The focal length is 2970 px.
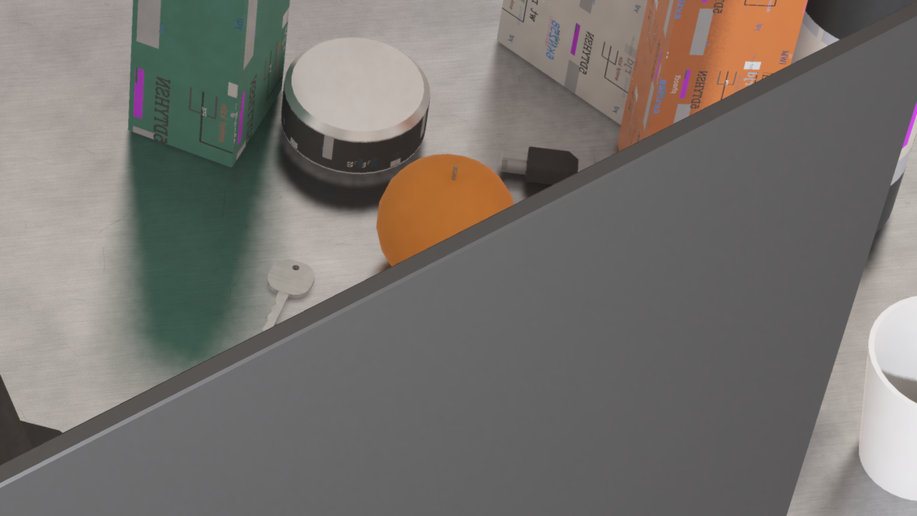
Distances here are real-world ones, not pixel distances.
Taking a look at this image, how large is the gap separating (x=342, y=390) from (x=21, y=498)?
0.452 ft

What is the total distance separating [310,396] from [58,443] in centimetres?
10.9

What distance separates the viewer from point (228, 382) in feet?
3.277

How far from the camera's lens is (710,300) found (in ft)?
3.922

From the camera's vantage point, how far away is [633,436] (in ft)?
4.047

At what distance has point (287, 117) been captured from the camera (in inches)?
67.53

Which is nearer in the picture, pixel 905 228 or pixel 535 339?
pixel 535 339

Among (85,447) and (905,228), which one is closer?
(85,447)

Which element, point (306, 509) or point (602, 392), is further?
point (602, 392)

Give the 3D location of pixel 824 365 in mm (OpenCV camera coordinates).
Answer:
(162, 48, 1313)

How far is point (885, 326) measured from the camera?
1578 mm

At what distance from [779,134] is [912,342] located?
0.488m

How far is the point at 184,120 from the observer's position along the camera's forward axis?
1.698m

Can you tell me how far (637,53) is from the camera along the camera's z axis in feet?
5.586

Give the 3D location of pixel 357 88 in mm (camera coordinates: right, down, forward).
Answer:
(-59, -98, 1716)

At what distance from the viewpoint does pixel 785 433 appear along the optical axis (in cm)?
133.5

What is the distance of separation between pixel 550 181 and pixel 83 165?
0.269m

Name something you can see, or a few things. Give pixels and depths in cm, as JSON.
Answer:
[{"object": "key", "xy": [288, 285], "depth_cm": 165.1}]
